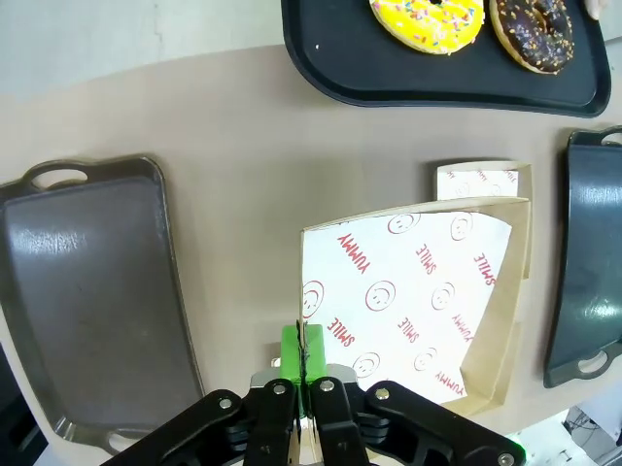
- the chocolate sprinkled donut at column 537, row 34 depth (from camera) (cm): 30.9
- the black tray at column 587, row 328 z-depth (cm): 43.4
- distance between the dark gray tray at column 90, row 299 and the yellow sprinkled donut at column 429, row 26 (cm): 50.0
